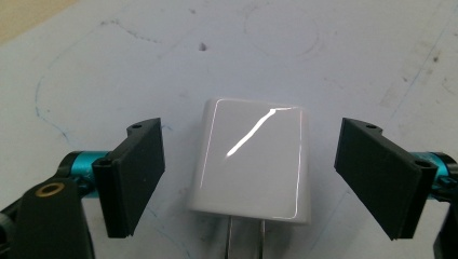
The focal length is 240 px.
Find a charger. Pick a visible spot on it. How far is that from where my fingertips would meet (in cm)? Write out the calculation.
Where the fingertips would meet: at (249, 145), depth ≈ 11.4 cm
Charger: at (252, 160), depth ≈ 9.3 cm
Ahead = object depth - fingertip depth = 9.3 - 11.4 = -2.1 cm
Right of the fingertips ≈ 0.0 cm
Down from the fingertips ≈ 0.5 cm
Distance = sqrt(ahead^2 + right^2 + down^2) = sqrt((-2.1)^2 + 0.0^2 + 0.5^2) = 2.2 cm
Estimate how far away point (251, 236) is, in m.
0.105
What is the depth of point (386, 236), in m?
0.107
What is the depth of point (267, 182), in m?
0.090
